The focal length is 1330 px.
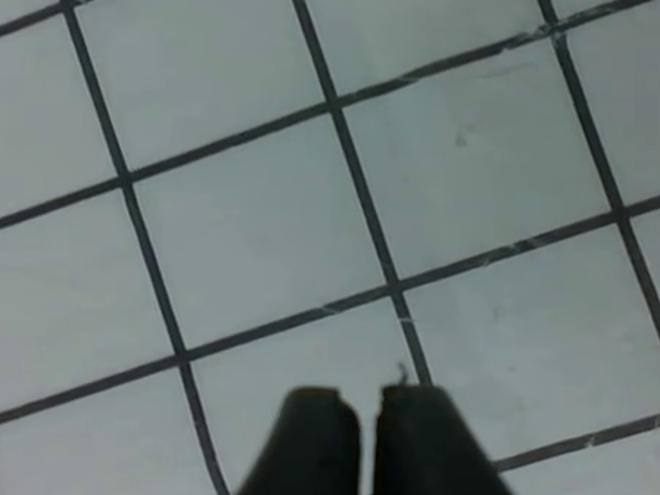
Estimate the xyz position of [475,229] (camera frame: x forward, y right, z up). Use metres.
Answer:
(0.265, 0.029, 0.004)

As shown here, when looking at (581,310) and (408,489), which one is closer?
(408,489)

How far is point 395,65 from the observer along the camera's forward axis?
0.267 m

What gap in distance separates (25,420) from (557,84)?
130mm

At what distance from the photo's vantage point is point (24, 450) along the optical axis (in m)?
0.283

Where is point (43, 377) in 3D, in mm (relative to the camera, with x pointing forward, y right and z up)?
(282, -60, -27)

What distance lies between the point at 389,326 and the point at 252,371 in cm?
3.0

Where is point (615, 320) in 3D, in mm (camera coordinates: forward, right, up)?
(261, 56, -14)

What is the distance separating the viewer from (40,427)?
28.2 cm

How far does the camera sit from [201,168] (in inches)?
10.83

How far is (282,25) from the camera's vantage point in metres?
0.271

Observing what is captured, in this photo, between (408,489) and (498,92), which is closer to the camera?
(408,489)

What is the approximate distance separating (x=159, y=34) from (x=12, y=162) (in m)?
0.042

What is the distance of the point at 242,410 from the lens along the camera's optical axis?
275mm

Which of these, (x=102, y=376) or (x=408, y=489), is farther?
(x=102, y=376)

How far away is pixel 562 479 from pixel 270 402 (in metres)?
0.060

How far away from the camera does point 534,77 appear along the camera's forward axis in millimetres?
263

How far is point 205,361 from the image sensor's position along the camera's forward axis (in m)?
0.276

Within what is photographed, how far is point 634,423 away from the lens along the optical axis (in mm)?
261

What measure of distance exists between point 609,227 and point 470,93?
38 mm

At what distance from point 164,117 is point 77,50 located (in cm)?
2.4
